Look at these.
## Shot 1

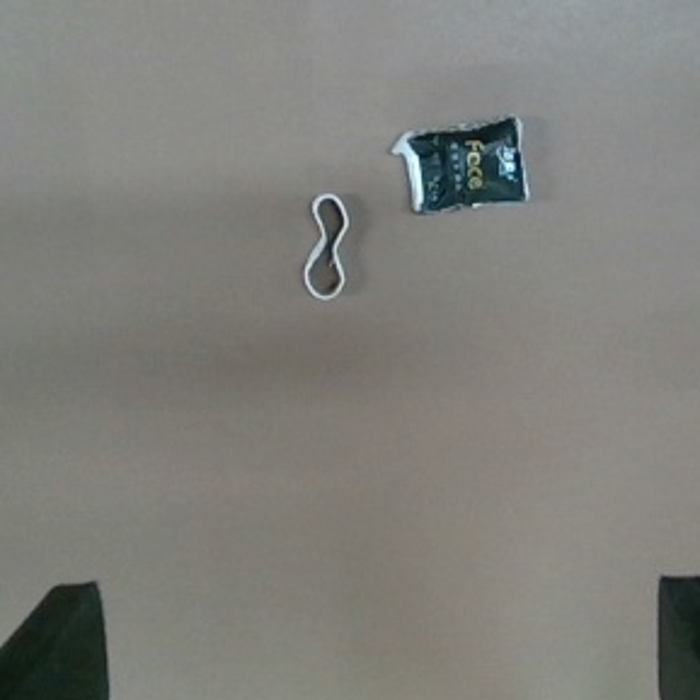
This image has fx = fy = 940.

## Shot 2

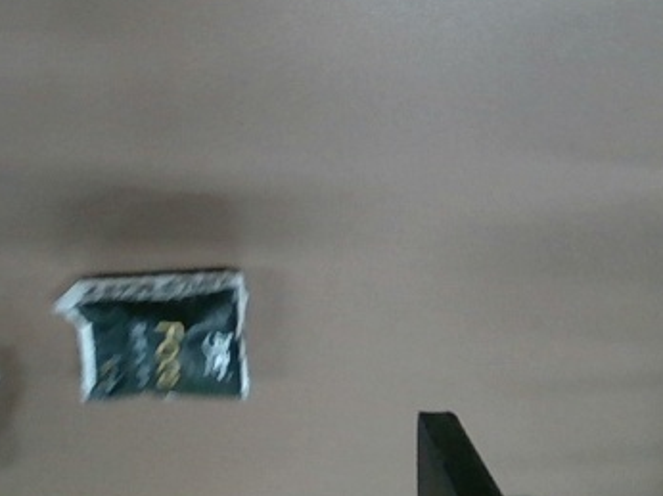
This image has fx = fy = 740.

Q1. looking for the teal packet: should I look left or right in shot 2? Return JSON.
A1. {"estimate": "left"}

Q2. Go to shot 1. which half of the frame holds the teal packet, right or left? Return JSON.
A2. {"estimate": "right"}

